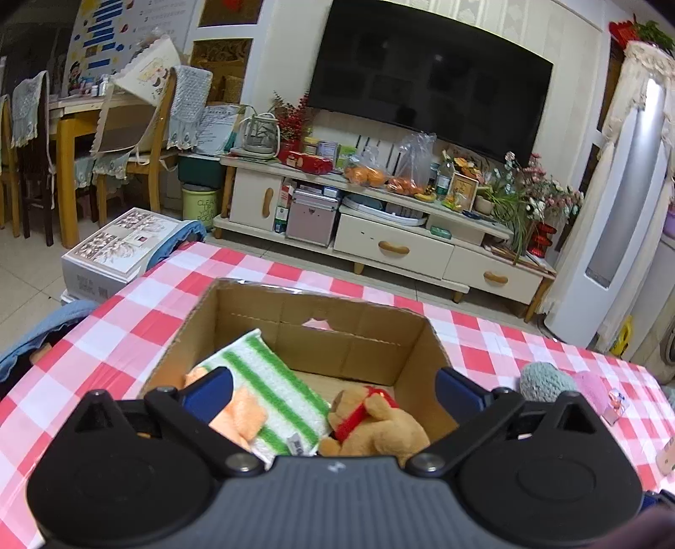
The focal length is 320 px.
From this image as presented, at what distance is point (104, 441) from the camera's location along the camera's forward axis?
2.21 inches

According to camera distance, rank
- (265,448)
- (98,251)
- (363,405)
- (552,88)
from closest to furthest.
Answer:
1. (265,448)
2. (363,405)
3. (98,251)
4. (552,88)

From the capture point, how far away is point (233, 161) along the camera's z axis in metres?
1.262

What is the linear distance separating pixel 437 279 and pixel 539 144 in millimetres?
943

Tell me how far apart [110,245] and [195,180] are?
108.4cm

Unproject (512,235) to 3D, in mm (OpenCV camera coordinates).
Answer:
(830, -293, 1312)

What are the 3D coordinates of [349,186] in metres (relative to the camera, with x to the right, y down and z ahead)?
(0.054, -0.464, 1.264)

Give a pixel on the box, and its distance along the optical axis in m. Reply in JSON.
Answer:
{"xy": [350, 338], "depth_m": 0.306}

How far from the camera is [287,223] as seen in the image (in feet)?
4.469

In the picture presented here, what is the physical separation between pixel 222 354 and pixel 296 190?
3.790 feet

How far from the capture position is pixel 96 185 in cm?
116.2

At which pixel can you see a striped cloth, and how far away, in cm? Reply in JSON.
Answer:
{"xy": [270, 380], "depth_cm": 26.6}

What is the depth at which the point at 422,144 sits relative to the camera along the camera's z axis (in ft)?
3.972

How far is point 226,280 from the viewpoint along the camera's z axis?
0.882 ft

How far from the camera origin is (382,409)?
221mm

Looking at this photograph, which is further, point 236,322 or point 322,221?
point 322,221

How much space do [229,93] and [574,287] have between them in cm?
205.5

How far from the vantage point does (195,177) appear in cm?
136.3
